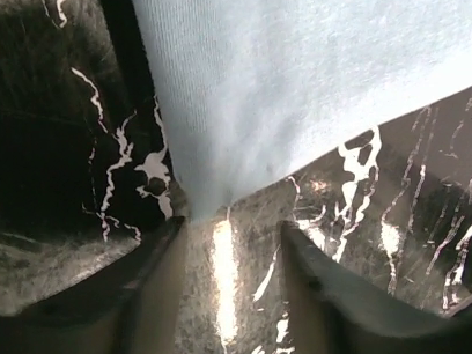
How far am I from the cloth seen at (305, 19), measured at the fingertips? Answer: 70 mm away.
